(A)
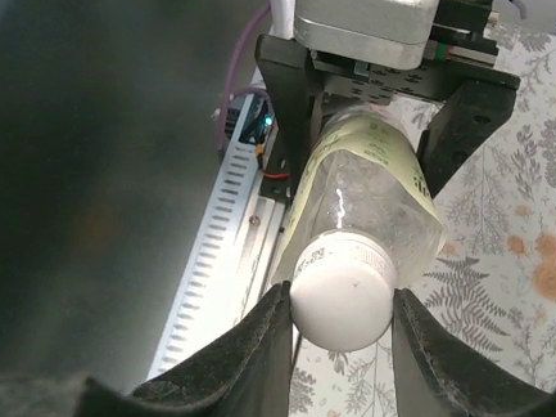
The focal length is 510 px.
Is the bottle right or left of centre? right
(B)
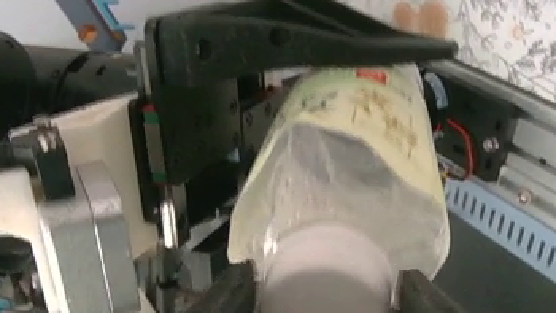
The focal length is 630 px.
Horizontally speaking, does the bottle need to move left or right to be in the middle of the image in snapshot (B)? left
